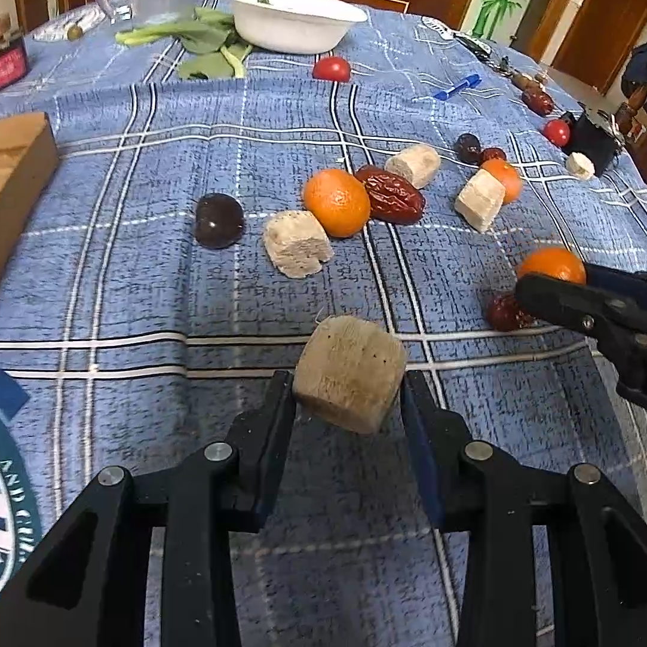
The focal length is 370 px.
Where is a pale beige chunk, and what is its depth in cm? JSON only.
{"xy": [350, 382], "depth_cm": 10.4}
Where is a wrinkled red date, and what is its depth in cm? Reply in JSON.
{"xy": [390, 195], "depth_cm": 19.3}
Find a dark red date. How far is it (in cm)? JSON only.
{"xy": [506, 311], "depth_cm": 17.0}
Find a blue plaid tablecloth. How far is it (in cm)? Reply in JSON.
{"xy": [159, 301], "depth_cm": 14.9}
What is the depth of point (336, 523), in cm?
11.5
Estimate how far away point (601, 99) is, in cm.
333.9
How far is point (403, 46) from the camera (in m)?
0.385
